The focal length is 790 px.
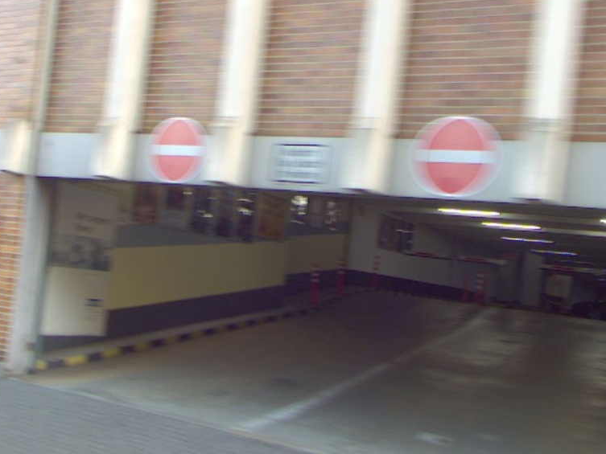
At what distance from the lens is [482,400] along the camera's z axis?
9.00 metres

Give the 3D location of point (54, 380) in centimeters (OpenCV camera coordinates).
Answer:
(-269, 159, 828)

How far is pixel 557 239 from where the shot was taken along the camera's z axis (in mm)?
24651

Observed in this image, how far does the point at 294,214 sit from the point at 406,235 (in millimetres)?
8656

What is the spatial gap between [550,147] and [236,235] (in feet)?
25.7

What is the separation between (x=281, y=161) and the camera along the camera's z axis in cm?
689

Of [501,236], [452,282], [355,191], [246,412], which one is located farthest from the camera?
[452,282]

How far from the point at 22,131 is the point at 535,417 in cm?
606

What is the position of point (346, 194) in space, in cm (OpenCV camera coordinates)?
(34, -25, 665)

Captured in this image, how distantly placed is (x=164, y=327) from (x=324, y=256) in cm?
749

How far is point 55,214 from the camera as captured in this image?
28.2 feet

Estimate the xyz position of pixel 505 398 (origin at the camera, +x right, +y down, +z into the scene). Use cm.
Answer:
(226, 188, 914)

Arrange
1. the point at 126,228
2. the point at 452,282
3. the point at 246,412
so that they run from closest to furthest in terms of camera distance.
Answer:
the point at 246,412
the point at 126,228
the point at 452,282

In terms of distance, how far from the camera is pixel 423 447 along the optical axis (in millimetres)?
7034

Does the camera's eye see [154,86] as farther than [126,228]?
No

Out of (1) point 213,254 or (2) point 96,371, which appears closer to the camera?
(2) point 96,371

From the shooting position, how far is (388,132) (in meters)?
6.45

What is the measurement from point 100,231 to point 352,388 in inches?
146

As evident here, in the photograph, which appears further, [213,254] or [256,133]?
[213,254]

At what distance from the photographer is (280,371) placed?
32.1ft

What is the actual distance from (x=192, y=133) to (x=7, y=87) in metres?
2.48

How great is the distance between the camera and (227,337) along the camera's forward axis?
38.9 feet

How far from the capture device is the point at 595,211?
5882 millimetres
